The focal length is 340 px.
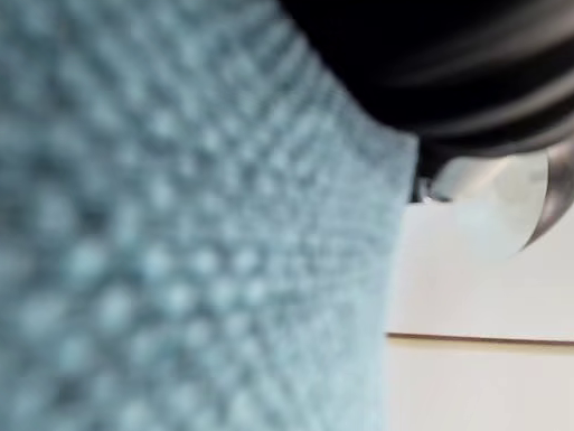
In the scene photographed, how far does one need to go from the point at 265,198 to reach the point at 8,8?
0.047 metres

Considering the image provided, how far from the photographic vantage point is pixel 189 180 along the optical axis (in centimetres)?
6.3

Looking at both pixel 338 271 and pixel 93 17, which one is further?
pixel 338 271

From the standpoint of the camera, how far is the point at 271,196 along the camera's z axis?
6.4cm

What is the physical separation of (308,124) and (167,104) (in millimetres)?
28

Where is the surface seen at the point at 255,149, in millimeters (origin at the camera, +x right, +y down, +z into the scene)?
(-6, -12, 61)

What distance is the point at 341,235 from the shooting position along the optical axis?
81mm

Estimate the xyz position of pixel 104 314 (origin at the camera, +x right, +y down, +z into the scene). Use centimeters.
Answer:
(-2.9, 1.6, 5.4)

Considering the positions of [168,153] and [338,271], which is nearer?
[168,153]

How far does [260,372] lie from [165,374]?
0.75 inches

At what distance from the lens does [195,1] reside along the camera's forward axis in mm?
61

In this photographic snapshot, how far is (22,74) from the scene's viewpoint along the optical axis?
0.166 feet

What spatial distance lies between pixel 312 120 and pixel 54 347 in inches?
2.42

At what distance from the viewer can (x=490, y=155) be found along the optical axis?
0.095 m

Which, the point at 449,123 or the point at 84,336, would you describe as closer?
the point at 84,336

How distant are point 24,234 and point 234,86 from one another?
0.135 feet

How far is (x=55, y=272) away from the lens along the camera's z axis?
0.051 m

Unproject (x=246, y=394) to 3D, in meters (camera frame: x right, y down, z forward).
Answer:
(-0.008, 0.035, 0.064)

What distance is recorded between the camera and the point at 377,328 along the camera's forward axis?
0.070 m

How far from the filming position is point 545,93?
2.65 inches
